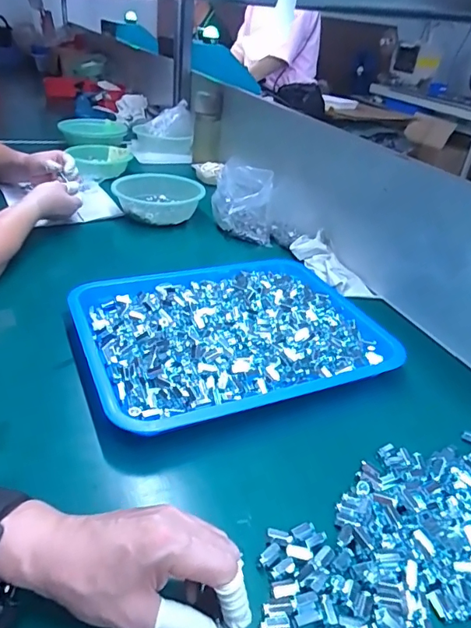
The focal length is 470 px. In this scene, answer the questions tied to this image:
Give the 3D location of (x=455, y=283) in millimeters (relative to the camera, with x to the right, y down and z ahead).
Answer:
(312, -44, 678)

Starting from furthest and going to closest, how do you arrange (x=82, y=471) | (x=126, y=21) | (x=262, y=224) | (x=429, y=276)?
(x=126, y=21)
(x=262, y=224)
(x=429, y=276)
(x=82, y=471)

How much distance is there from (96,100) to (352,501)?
1.737m

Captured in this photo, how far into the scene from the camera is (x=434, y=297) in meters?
0.707

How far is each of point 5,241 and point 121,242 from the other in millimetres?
269

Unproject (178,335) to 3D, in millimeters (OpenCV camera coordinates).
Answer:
(-69, 26, 568)

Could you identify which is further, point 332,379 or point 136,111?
point 136,111

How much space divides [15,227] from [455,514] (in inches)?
27.07

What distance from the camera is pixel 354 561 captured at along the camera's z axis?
0.394 m

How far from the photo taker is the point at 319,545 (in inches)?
15.80

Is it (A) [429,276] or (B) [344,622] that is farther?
(A) [429,276]

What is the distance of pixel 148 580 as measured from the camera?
298 mm

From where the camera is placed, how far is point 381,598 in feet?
1.217

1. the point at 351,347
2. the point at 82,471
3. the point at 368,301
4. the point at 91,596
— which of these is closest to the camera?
the point at 91,596

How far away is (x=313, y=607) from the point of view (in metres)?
0.361

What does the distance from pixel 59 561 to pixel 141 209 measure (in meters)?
0.723

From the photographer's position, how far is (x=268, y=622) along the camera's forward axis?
0.346 metres

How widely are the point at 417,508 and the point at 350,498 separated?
5.8cm

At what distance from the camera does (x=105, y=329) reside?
1.927 feet

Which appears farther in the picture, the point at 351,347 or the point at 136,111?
the point at 136,111

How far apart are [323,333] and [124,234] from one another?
50.9cm

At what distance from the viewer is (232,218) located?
3.070ft

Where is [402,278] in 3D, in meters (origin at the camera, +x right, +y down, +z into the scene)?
(0.263, -0.056, 0.751)
